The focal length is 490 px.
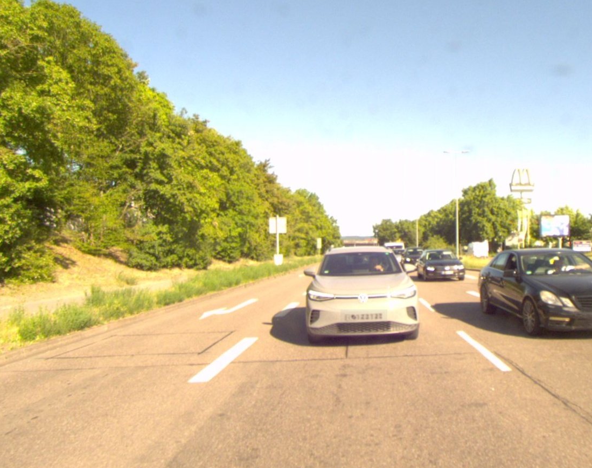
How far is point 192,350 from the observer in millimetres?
8947

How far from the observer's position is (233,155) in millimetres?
40490

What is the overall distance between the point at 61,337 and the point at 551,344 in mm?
8774

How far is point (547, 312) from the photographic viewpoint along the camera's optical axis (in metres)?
7.62

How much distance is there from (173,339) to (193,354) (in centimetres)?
178

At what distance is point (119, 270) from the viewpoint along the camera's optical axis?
2400cm

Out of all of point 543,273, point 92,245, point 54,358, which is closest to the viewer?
point 54,358

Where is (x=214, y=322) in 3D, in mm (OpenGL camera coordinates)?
(-1924, -2211, -12511)

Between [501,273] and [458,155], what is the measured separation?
35611 mm

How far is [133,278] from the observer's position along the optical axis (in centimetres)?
2297

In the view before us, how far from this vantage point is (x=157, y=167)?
24874 mm

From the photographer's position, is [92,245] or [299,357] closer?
[299,357]

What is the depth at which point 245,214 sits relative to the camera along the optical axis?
133ft

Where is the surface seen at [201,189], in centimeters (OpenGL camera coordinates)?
(-451, 217, -2574)

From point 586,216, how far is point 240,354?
75529mm

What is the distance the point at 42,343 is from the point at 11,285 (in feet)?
27.4

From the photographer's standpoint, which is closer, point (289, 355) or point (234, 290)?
point (289, 355)

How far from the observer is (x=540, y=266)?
10980 millimetres

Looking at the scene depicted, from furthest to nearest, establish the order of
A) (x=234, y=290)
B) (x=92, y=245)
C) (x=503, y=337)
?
(x=92, y=245) > (x=234, y=290) > (x=503, y=337)

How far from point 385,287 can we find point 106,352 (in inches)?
202

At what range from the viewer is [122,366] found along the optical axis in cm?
800

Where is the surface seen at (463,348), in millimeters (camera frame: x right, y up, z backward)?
(2805, -1883, -7713)

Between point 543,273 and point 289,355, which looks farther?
point 543,273
